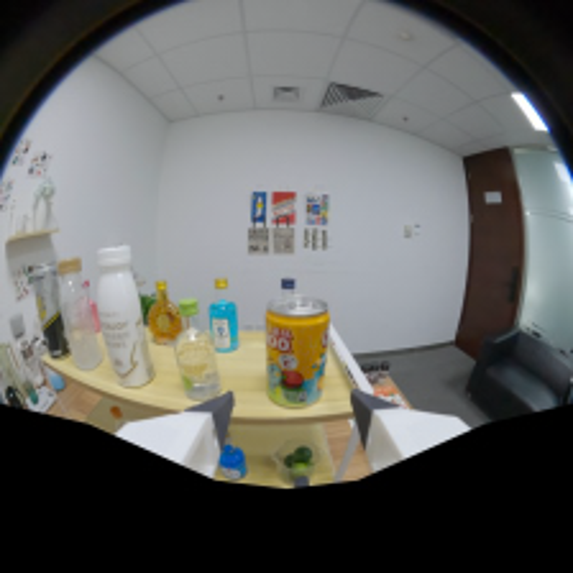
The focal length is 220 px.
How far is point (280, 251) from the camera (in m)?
1.959
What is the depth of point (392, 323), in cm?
217.9
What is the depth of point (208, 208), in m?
1.837
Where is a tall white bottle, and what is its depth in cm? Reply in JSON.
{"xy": [124, 315], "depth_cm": 17.0}
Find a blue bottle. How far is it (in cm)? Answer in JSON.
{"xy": [223, 318], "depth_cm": 27.6}
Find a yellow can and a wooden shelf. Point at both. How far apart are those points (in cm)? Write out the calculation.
Yellow can: at (298, 351), depth ≈ 16.9 cm
Wooden shelf: at (249, 402), depth ≈ 19.1 cm
Gap across the image ≈ 7.4 cm
Depth gap = 19.1 − 16.9 = 2.2 cm
Total distance = √(gap across the image² + depth gap²) = √(7.4² + 2.2²) = 7.7 cm
